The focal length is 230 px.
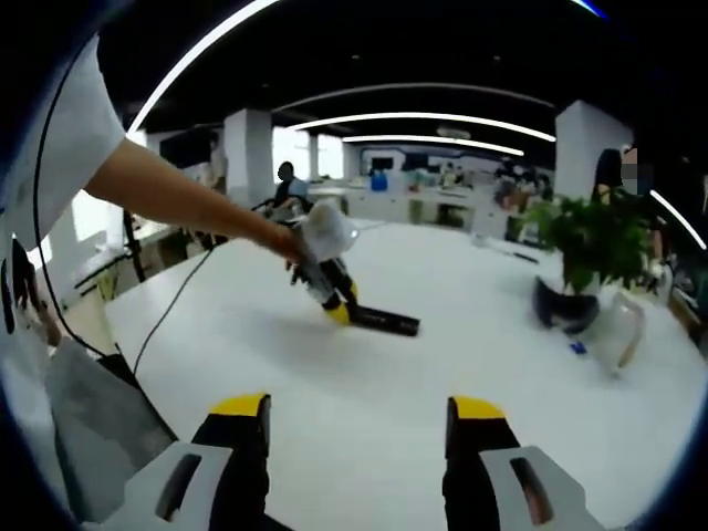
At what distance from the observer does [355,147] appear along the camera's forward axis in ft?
16.143

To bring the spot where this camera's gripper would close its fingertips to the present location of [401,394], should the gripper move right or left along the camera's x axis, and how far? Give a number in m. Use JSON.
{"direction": "right", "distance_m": 0.045}

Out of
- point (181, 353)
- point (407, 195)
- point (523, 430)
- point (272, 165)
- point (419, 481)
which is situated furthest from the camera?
point (272, 165)

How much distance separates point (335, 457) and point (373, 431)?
5.1cm

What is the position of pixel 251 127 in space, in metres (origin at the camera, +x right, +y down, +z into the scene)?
(-1.750, -2.642, 2.998)

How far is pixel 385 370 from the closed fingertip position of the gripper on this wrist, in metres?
0.192

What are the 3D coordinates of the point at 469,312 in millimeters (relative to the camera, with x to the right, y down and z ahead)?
(226, 55, 427)

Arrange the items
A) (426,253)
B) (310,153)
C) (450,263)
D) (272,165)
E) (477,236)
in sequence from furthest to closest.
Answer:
(310,153), (272,165), (477,236), (426,253), (450,263)

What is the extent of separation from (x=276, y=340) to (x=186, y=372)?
162mm

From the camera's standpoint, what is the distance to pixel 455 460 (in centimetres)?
5.7

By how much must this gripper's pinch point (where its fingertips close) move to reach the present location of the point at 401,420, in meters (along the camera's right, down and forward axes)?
(0.040, 0.099, 0.104)

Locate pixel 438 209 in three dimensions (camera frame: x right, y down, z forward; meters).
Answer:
(1.692, -1.544, 4.424)

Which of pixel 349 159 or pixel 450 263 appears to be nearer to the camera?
pixel 450 263

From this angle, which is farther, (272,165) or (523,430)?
(272,165)

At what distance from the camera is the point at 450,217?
4.419 metres

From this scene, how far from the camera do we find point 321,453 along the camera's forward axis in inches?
7.69

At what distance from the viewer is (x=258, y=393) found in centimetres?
26.1

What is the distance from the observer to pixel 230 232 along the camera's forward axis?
273mm

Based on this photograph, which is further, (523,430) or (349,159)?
(349,159)

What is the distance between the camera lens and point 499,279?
0.566 metres

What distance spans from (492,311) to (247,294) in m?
0.536

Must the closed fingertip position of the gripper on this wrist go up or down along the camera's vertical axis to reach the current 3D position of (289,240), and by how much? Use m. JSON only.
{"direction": "up", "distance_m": 0.117}

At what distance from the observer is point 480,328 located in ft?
1.252

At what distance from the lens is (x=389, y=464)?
0.183 m

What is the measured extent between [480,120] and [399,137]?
193.5 centimetres

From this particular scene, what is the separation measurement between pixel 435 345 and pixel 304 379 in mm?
205

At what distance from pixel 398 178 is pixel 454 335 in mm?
3185
